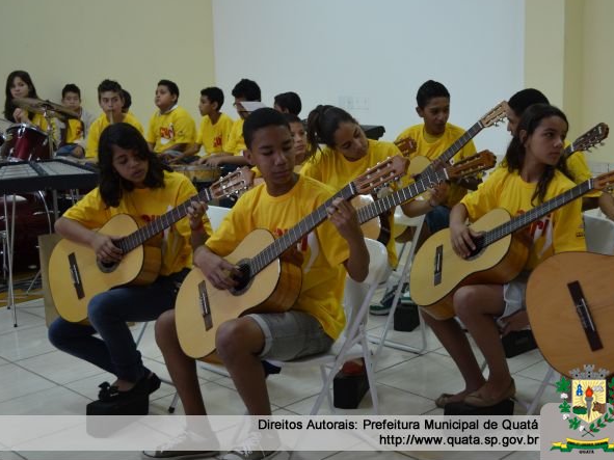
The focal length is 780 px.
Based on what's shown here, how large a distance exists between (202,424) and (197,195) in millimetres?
777

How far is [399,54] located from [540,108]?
4067 mm

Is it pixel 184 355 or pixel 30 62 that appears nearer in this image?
pixel 184 355

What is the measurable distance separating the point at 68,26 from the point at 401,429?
655 cm

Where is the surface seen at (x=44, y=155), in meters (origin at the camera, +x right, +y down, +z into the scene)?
(-1.63, -0.46, 4.84)

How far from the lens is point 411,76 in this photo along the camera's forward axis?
646 cm

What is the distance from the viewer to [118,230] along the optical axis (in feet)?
9.59

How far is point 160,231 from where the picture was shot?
110 inches

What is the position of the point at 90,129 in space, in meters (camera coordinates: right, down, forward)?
(-1.72, -0.80, 6.22)

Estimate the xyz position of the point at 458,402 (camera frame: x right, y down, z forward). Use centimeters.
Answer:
(50, 57, 257)

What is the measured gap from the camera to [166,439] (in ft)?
8.81

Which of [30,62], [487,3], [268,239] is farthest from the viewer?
[30,62]

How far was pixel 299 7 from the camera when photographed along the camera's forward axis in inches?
293

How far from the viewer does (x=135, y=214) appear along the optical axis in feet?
9.70

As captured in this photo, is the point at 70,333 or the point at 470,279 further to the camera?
the point at 70,333

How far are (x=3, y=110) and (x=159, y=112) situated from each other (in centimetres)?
150

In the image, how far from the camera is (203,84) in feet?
29.0

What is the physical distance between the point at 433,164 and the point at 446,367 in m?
0.84

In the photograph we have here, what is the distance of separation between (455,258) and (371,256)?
0.28 metres

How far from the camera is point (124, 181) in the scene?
2.95m

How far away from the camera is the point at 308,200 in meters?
2.45

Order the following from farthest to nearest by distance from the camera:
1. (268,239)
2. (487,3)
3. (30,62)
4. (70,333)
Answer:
(30,62), (487,3), (70,333), (268,239)

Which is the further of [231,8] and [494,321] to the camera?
[231,8]
